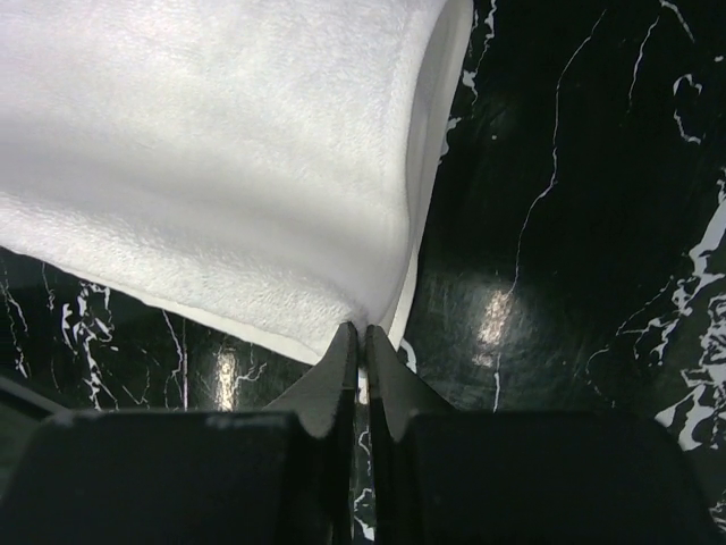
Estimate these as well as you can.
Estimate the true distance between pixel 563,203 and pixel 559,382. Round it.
8 cm
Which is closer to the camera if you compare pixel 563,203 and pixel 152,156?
Pixel 563,203
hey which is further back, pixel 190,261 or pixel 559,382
Pixel 559,382
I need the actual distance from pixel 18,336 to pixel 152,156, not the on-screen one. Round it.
24 cm
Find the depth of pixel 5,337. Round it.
34 cm
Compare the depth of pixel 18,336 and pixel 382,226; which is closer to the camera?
Pixel 382,226
